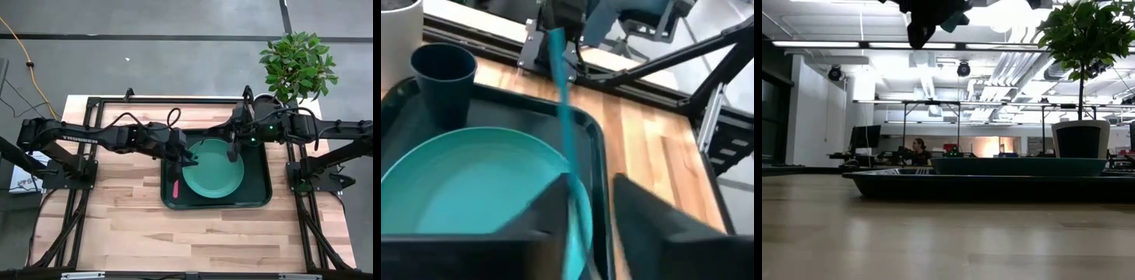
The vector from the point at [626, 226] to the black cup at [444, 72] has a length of 36.2 cm.
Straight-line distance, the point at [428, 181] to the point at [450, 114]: 9.9 cm.
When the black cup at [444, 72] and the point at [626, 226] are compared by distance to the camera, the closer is the point at [626, 226].
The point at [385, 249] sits 3.4 cm from the camera.
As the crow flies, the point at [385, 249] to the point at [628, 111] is 55.0 cm.
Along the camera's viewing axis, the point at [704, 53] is 47.9 cm out.
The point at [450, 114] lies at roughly 36.0 cm from the camera.
